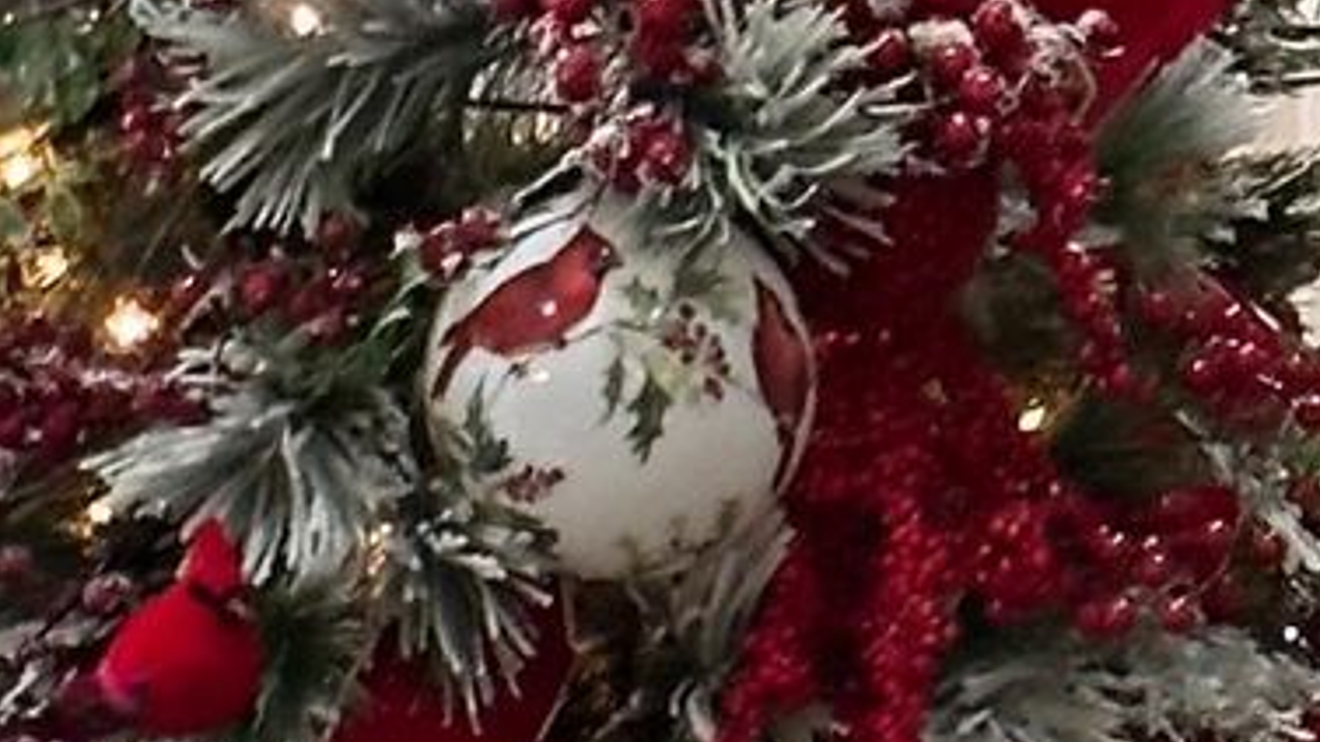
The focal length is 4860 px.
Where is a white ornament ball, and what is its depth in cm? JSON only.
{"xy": [628, 383], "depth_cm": 140.9}
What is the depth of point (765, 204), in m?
1.434
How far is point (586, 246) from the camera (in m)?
1.428
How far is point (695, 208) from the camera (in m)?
1.435
